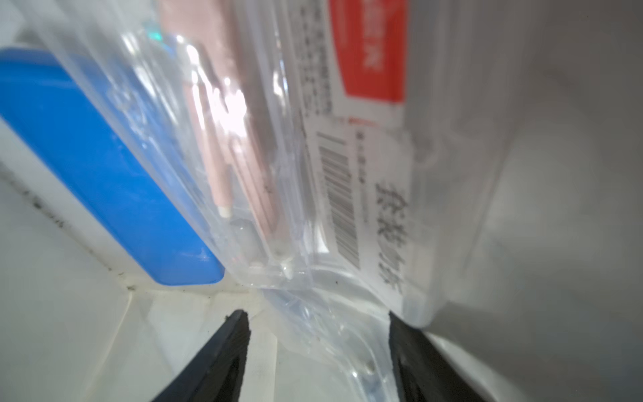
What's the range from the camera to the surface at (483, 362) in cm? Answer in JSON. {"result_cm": 7.2}
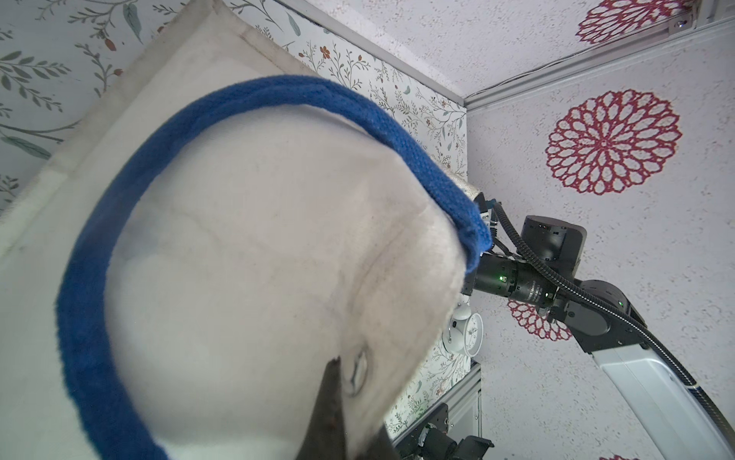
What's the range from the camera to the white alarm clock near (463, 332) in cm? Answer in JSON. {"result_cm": 61.3}
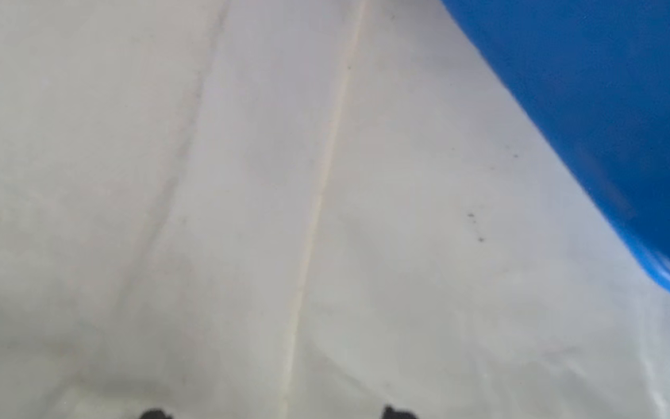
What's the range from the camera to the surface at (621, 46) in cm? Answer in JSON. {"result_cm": 13.1}
